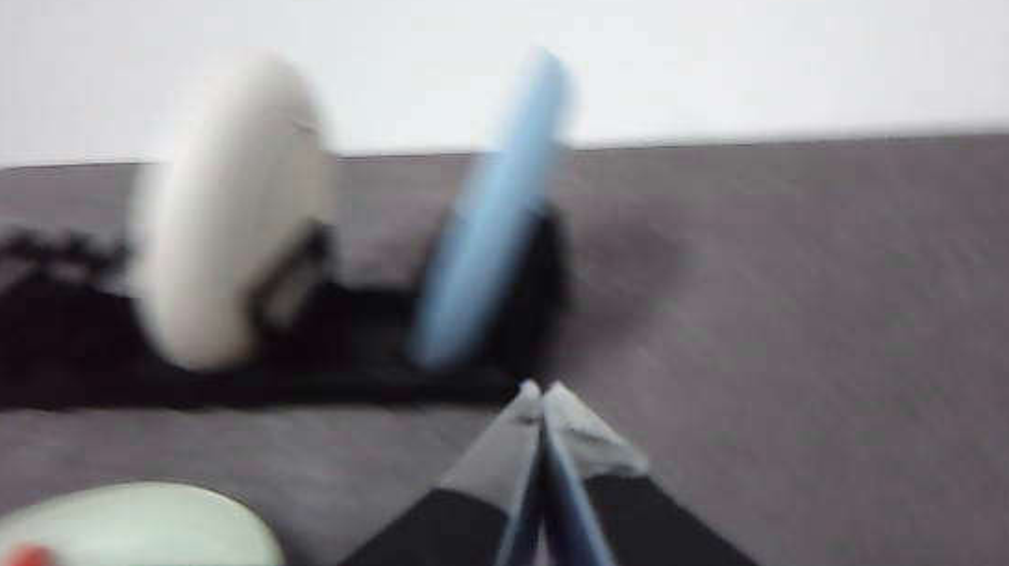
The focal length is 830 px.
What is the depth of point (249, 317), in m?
0.48
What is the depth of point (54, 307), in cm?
53.0
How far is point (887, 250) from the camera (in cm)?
57.4
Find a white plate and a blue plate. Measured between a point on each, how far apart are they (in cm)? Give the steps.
White plate: at (115, 531), depth ≈ 41.8 cm
Blue plate: at (485, 235), depth ≈ 40.4 cm
Gap in the image plane ≈ 23.7 cm
Depth gap = 41.8 − 40.4 = 1.4 cm
Straight-line distance = √(gap in the image plane² + depth gap²) = √(23.7² + 1.4²) = 23.7 cm
